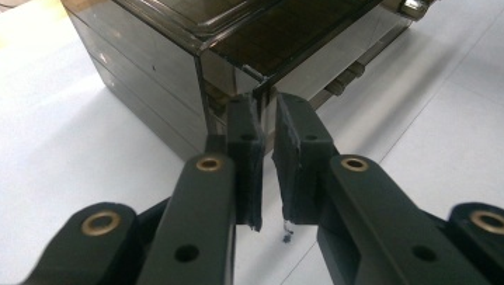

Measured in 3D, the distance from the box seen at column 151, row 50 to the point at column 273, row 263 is 119 mm.
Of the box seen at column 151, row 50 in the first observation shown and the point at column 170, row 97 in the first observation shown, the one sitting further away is the point at column 170, row 97 in the first observation shown.
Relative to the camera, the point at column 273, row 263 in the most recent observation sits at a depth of 159 mm.
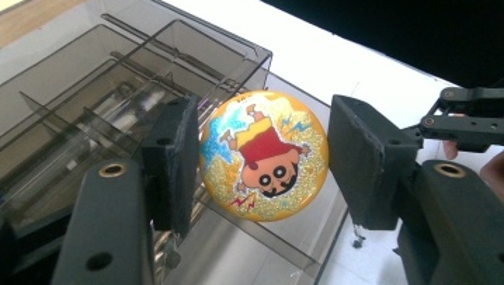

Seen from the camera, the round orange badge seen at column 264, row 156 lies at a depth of 90 mm.
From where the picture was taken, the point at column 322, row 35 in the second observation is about 365 mm away.
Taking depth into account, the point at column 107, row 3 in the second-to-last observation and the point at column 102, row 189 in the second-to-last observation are 111 mm apart.
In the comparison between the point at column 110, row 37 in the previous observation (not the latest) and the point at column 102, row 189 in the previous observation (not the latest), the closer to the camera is the point at column 110, row 37 in the previous observation (not the latest).
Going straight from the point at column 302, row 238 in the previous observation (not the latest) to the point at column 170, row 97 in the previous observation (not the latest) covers 102 mm.
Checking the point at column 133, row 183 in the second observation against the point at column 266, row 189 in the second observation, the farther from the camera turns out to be the point at column 266, row 189 in the second observation.
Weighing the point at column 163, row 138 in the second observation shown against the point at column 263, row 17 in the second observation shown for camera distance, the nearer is the point at column 163, row 138 in the second observation shown.
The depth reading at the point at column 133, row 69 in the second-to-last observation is 151 mm.
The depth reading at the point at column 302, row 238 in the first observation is 167 mm.
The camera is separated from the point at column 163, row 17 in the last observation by 188 mm.
